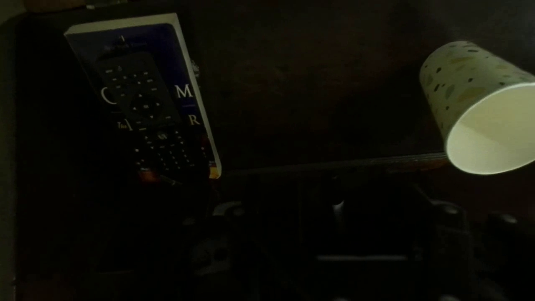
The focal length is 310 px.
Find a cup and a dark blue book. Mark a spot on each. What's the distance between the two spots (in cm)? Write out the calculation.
Cup: pixel (453, 80), depth ≈ 25.5 cm
Dark blue book: pixel (169, 49), depth ≈ 28.4 cm
Offset across the image ≈ 24.8 cm
Depth offset = 28.4 - 25.5 = 2.9 cm
Straight-line distance = √(offset across the image² + depth offset²) = √(24.8² + 2.9²) = 25.0 cm
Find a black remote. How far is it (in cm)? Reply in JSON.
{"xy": [140, 90], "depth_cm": 28.3}
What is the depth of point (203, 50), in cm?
31.3
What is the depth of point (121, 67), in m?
0.268
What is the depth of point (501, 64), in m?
0.243
